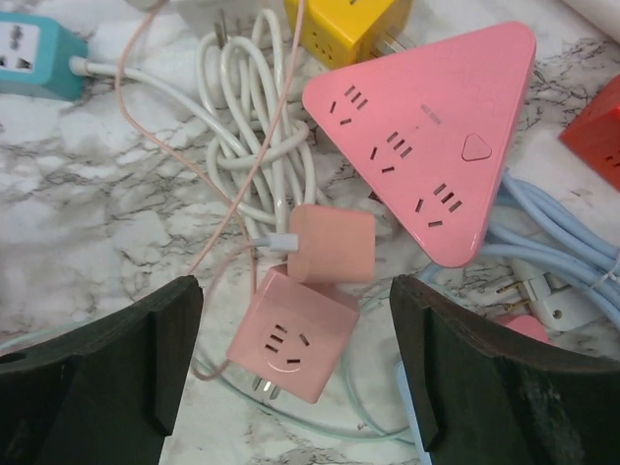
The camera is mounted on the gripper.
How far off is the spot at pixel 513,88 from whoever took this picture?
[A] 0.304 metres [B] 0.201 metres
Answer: B
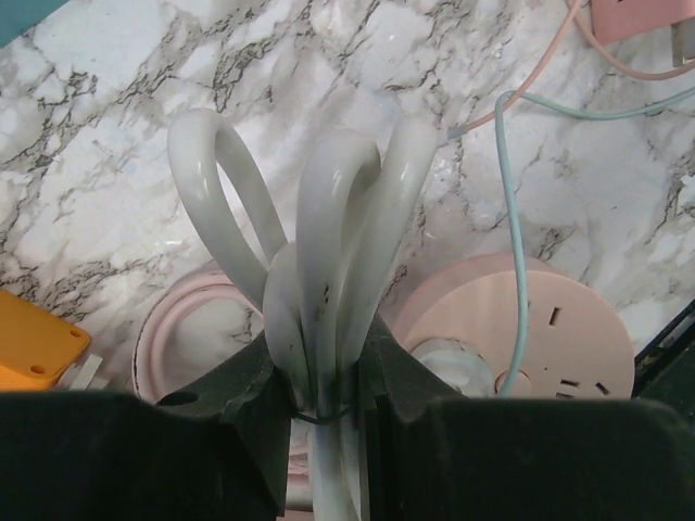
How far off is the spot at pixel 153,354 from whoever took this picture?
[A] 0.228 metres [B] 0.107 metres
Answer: A
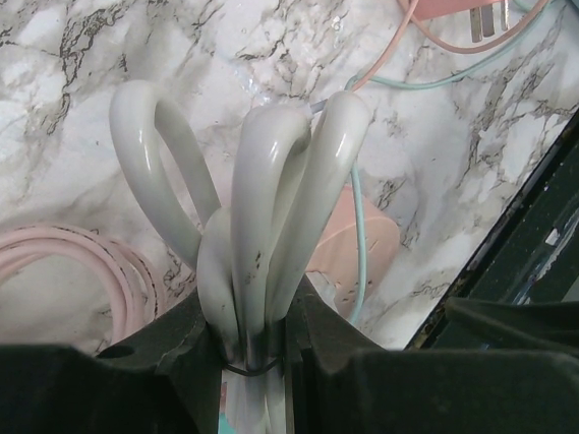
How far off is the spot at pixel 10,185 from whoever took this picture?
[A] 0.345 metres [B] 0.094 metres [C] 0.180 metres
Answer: C
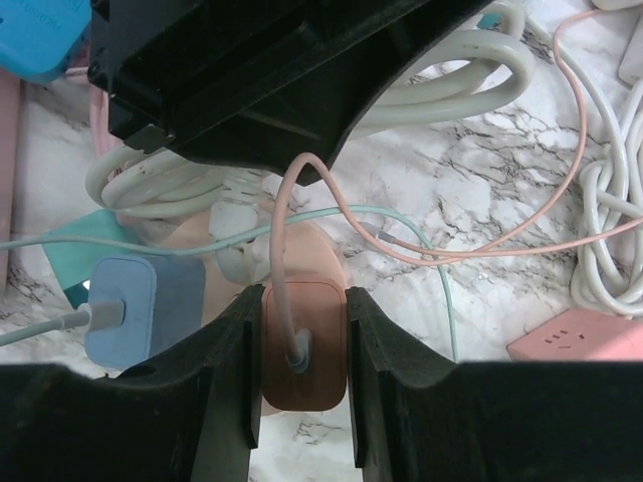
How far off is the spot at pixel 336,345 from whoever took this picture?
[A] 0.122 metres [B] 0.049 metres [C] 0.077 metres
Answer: A
